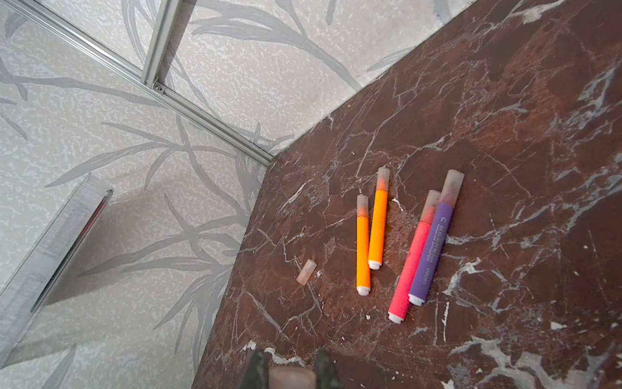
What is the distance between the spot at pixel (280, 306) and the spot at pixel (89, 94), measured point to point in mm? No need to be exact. 675
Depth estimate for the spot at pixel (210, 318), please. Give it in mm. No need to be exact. 770
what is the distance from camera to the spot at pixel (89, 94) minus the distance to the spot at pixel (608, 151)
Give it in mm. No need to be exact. 474
